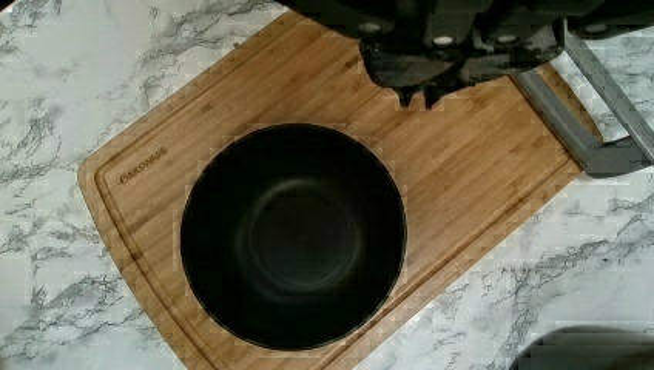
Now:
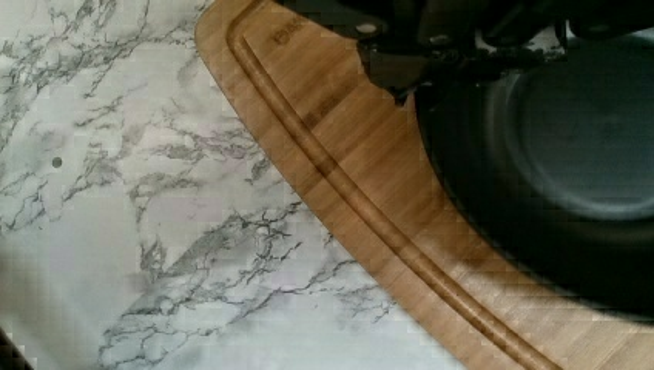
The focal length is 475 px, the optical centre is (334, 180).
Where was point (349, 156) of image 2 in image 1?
[150, 250]
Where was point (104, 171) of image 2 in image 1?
[19, 242]
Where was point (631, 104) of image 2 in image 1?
[299, 237]
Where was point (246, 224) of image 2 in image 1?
[93, 282]
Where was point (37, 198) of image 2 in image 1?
out of view
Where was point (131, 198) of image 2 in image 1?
[32, 260]
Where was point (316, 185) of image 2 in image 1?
[129, 266]
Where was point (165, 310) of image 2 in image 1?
[41, 328]
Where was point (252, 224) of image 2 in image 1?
[97, 282]
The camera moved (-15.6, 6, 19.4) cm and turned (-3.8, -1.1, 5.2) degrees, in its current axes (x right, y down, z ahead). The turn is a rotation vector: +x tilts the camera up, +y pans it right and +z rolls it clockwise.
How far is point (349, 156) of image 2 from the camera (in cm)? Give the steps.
In image 1: (150, 250)
Lens distortion: small
Corrected for the turn = (150, 250) rotated by (3.8, 1.1, -5.2) degrees = (167, 233)
Shift in x = 167 - 349 = -182 px
Pixels from centre = 167 - 334 = -167 px
Depth = (focal length * move right - pixels from centre * move ahead) / shift = (475 * (-15.6) - (-167) * 19.4) / (-182) = (-7410 - (-3239.8)) / (-182) = -4170.2 / (-182) = 22.9 cm
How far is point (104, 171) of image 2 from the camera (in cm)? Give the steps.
In image 1: (19, 242)
Lens distortion: small
Corrected for the turn = (19, 242) rotated by (3.8, 1.1, -5.2) degrees = (40, 237)
Shift in y = 237 - 171 = 66 px
Pixels from centre = 237 - 180 = 57 px
Depth = (focal length * move down - pixels from centre * move ahead) / shift = (475 * 6 - 57 * 19.4) / 66 = (2850 - 1105.8) / 66 = 1744.2 / 66 = 26.4 cm
